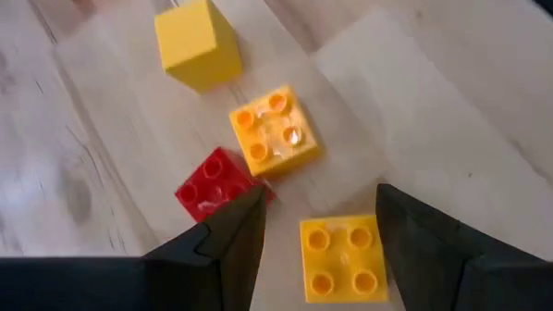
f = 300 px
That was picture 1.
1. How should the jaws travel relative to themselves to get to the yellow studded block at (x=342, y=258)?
0.3 inches to the right, 1.0 inches down and 0.1 inches back
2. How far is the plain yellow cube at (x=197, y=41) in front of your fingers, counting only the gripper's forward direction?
2.0 inches
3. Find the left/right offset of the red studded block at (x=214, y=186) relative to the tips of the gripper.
1.8 inches to the left
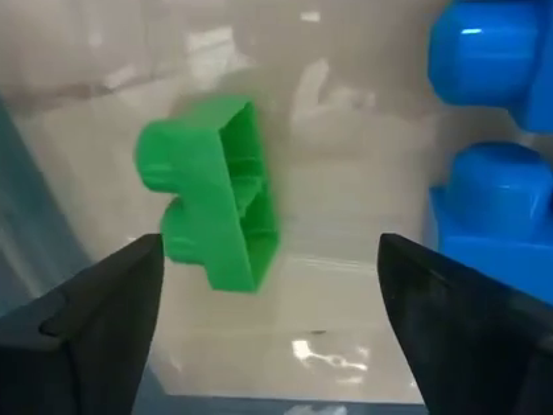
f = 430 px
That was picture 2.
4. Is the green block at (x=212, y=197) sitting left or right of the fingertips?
left
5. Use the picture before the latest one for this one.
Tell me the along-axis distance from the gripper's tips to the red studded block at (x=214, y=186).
0.9 inches
